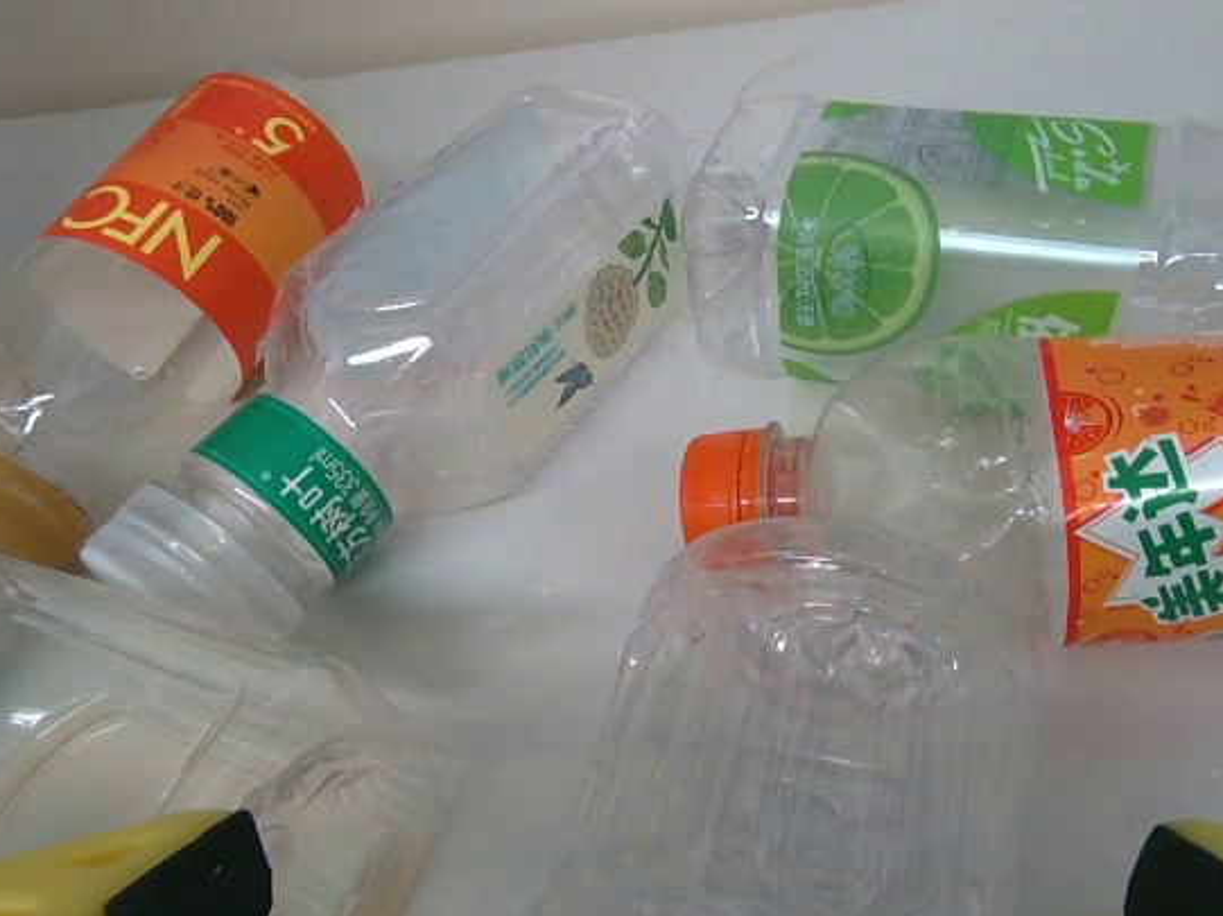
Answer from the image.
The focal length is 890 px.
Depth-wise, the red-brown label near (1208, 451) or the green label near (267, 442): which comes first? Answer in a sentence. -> From the camera's viewpoint, the closer of the red-brown label near (1208, 451) and the green label near (267, 442) is the red-brown label.
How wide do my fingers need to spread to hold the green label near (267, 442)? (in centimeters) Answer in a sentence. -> From the image, the width of the green label near (267, 442) is estimated at 1.8 centimeters.
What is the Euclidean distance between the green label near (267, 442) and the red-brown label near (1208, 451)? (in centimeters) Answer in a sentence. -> The real-world distance between the green label near (267, 442) and the red-brown label near (1208, 451) is approximately 17.1 centimeters.
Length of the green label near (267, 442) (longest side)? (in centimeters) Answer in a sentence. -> In real life, the green label near (267, 442) is about 3.8 centimeters long.
